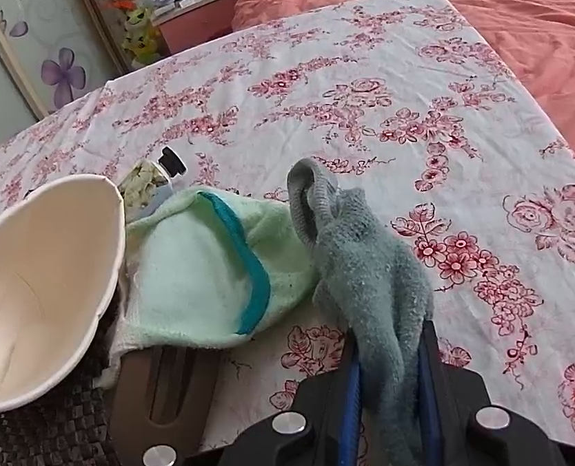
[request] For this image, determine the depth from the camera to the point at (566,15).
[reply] 0.719m
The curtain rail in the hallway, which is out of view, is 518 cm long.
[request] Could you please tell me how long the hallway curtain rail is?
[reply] The hallway curtain rail is 518 cm long.
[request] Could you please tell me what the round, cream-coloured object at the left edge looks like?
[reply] A bowl
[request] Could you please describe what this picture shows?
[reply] A gripper is working over a white surface with a red floral pattern, with soft fabric items, a cream bowl-shaped object and a few other things nearby.
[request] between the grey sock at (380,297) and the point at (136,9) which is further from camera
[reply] The point at (136,9)
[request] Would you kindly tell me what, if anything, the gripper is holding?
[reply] It is holding a soft, greyish-green piece of fabric.
